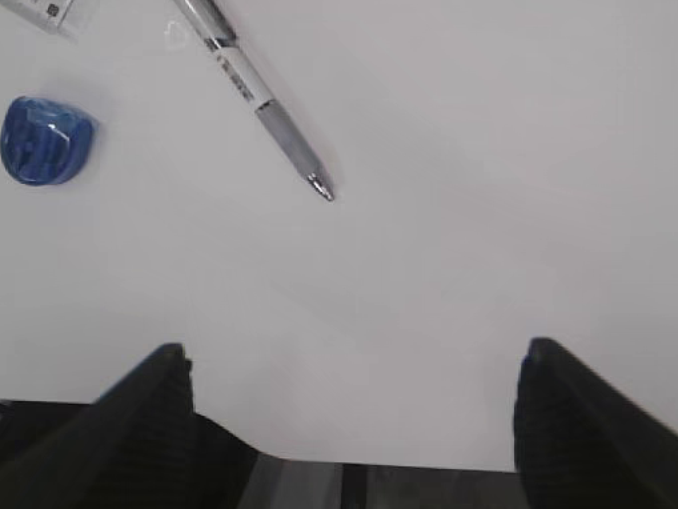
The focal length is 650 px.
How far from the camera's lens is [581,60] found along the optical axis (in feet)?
0.996

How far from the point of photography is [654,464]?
0.257ft

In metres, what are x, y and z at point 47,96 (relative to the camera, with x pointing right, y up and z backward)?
(-0.144, 0.078, -0.326)

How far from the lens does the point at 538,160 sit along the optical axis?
1.023ft

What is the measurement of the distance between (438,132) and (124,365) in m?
0.199

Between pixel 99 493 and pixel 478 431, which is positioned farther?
pixel 478 431

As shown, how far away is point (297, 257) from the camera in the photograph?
0.329 meters

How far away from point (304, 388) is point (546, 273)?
0.135 metres

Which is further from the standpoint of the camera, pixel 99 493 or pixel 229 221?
pixel 229 221

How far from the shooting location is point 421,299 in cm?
32.6

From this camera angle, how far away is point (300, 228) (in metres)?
0.326

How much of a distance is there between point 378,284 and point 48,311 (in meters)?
0.170

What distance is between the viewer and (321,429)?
1.121 ft

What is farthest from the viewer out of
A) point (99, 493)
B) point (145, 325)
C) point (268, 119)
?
point (145, 325)

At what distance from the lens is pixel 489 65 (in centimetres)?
30.8

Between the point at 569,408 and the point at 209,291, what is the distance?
259 millimetres

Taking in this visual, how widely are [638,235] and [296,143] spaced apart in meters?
0.171

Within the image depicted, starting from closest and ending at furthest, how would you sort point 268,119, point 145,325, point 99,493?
point 99,493 → point 268,119 → point 145,325

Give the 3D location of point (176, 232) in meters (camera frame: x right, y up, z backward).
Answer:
(-0.082, 0.011, -0.332)

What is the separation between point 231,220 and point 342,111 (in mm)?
78

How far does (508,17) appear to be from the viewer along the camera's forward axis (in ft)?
0.997

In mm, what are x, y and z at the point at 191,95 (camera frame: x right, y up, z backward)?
(-73, 78, -321)

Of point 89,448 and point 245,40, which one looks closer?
point 89,448
